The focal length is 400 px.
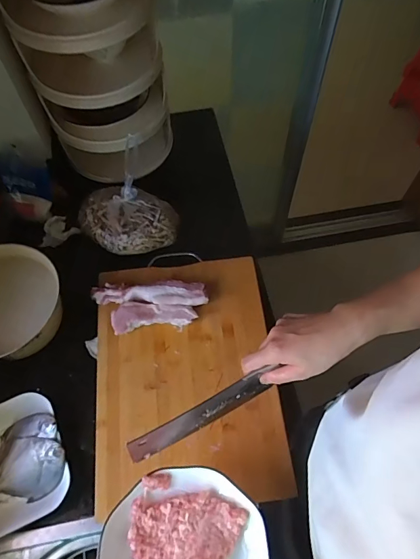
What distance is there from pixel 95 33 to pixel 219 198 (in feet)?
2.211

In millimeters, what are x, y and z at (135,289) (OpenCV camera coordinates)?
(-129, 18, 681)

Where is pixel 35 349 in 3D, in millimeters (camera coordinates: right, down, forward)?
(-280, 113, 636)

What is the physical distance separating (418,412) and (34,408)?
0.553 meters

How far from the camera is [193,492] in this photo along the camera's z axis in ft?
1.642

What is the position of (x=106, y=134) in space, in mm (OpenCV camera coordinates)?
(-203, -286, 779)

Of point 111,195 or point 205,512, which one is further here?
point 111,195

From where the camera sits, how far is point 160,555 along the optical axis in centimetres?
46.2

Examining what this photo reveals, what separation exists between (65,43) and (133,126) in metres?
0.178

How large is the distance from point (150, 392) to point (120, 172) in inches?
18.62

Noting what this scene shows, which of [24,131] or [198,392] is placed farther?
[24,131]

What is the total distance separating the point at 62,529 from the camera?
0.573 metres

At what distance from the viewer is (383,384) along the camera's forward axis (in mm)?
363

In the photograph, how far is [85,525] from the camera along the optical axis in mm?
572

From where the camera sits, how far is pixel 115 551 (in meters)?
0.454

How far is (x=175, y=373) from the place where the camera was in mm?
650

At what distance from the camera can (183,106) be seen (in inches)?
41.54

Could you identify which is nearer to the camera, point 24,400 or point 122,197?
point 24,400

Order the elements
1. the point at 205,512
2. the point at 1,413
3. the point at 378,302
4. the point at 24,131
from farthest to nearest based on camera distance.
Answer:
the point at 24,131
the point at 1,413
the point at 205,512
the point at 378,302

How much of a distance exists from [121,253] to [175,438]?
400mm

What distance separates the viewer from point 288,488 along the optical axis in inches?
22.69

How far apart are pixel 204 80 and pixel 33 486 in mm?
898

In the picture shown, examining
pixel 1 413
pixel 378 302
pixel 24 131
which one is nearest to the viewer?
pixel 378 302
